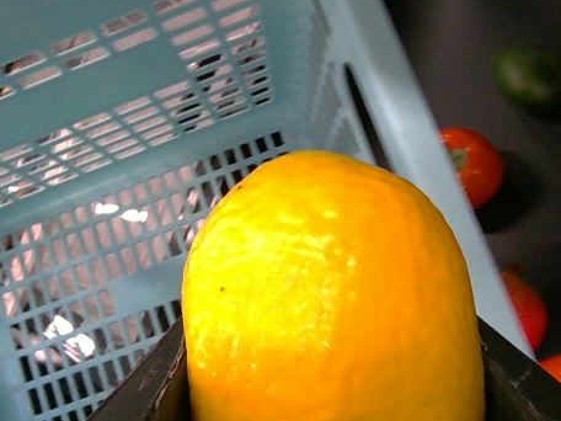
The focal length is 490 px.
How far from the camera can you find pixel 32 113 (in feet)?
0.945

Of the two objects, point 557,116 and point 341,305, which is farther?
point 557,116

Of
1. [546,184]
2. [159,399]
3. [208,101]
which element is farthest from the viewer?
[546,184]

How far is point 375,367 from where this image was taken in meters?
0.067

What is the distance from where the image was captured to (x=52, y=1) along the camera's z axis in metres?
0.230

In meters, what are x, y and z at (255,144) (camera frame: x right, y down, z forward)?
(-0.020, -0.052, 0.391)

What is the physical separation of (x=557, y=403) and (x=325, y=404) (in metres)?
0.034

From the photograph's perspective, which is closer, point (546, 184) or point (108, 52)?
point (108, 52)

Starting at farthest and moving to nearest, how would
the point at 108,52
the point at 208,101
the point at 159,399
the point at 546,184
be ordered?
the point at 546,184
the point at 208,101
the point at 108,52
the point at 159,399

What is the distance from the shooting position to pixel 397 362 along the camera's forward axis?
0.068 m

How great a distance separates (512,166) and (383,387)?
0.510 metres

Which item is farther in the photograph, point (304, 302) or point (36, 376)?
point (36, 376)

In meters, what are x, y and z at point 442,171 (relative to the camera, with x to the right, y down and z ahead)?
(0.066, -0.016, 0.200)

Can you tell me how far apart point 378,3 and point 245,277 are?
0.598ft

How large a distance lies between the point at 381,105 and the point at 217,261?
0.154m

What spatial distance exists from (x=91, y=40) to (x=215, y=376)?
23.8 centimetres

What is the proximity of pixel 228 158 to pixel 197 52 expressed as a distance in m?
0.115

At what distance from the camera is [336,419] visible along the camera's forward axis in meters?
0.067

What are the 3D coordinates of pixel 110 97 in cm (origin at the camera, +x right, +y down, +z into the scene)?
(-10.4, -6.8, 29.9)

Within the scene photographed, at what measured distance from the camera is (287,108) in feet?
1.257

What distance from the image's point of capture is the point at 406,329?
69 mm

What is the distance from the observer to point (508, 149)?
52.7 cm

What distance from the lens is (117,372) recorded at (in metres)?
0.371
